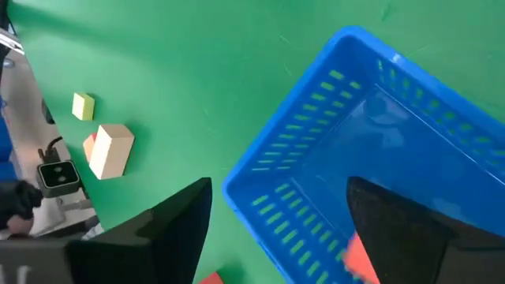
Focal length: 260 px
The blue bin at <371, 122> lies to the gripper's right.
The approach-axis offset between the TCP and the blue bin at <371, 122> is 56 mm.
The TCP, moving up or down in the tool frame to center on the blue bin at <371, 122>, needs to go 12 mm up.
